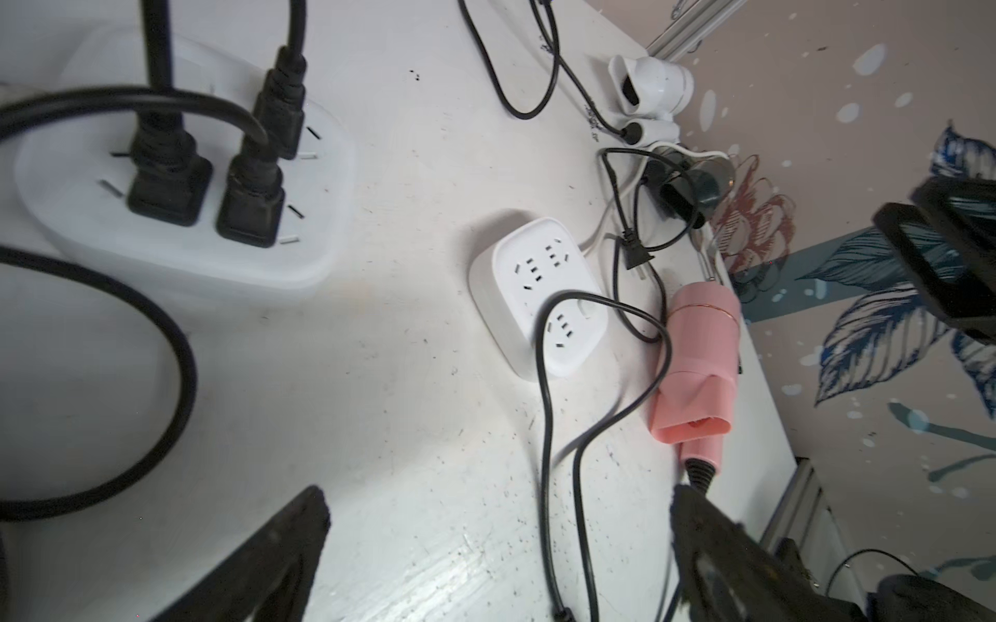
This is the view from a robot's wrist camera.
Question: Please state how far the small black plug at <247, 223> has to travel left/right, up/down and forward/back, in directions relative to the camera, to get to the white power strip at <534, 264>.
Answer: Right 4.7 inches, down 0.1 inches and forward 4.2 inches

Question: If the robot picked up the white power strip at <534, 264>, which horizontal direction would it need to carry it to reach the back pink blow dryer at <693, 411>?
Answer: Right

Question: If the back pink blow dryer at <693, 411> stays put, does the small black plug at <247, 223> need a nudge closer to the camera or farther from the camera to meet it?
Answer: Farther

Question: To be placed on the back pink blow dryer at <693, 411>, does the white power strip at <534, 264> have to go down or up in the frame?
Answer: Down

